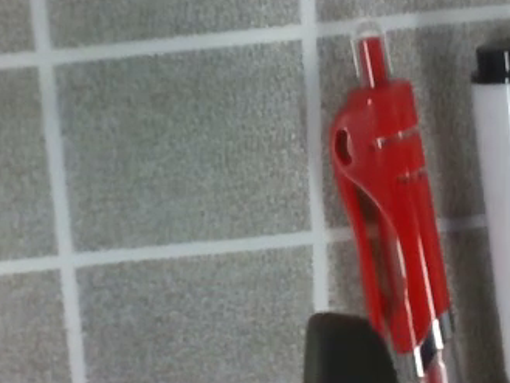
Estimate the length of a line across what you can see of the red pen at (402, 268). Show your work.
Real size ≈ 1.5 cm
Edges: (362, 276), (444, 261)
Apparent size = √((444 - 362)² + (276 - 261)²) = 83 px
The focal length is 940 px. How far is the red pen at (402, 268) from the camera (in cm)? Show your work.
Distance from the camera = focal length · real size / apparent size = 940 · 1.5 / 83 = 17.0 cm
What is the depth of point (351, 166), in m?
0.168
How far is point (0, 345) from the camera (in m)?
0.176
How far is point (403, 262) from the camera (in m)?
0.168
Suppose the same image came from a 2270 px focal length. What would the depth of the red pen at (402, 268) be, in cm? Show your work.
Distance from the camera = focal length · real size / apparent size = 2270 · 1.5 / 83 = 41.0 cm
